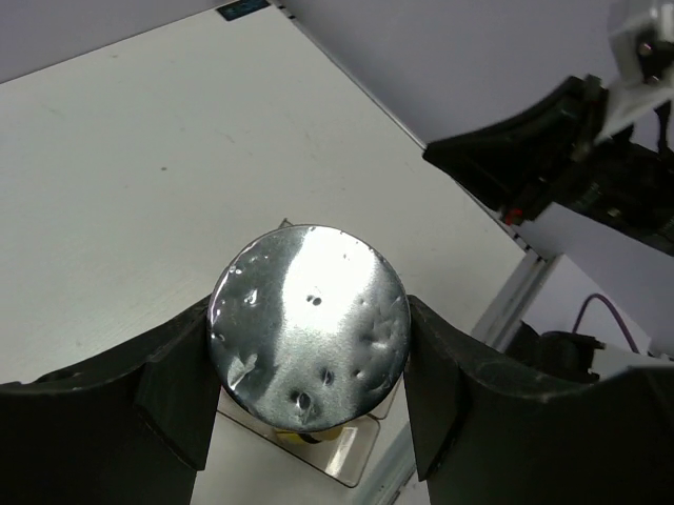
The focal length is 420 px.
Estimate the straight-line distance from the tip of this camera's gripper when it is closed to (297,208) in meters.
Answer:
0.480

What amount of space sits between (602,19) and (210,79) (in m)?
0.558

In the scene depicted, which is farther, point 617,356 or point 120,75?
point 120,75

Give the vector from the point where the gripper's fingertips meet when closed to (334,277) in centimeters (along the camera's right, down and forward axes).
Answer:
(0.7, -1.1, -2.8)

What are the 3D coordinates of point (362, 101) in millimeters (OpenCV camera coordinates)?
(61, -282, 750)

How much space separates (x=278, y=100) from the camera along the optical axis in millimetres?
686

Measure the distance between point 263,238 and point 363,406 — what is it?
0.057 meters

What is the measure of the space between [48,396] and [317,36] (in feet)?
2.938

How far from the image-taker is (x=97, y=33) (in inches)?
23.19

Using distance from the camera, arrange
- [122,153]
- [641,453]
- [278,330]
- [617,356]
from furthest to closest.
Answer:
1. [122,153]
2. [617,356]
3. [278,330]
4. [641,453]

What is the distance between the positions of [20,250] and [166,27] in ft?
1.391

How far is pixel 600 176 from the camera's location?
27.9cm

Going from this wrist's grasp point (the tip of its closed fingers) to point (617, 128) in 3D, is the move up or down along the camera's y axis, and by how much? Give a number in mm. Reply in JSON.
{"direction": "up", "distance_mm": 98}

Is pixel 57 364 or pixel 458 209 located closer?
pixel 57 364

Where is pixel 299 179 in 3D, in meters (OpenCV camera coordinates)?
(-0.046, -0.119, 0.640)

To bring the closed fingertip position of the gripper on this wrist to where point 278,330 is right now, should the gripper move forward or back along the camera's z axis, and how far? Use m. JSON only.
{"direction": "back", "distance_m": 0.033}

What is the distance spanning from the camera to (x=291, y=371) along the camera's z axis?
0.375ft

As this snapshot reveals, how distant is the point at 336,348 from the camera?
4.59 inches

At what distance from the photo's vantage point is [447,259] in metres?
0.675

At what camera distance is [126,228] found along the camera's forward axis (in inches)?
20.65

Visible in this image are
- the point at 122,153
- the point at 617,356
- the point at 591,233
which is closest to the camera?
the point at 617,356

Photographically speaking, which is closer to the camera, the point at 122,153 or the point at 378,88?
the point at 122,153

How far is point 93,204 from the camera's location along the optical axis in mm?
522

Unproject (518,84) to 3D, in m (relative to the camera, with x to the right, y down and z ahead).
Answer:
(0.294, -0.267, 0.636)

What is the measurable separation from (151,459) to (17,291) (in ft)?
1.603

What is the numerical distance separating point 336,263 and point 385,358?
31 mm

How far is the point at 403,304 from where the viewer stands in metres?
0.123
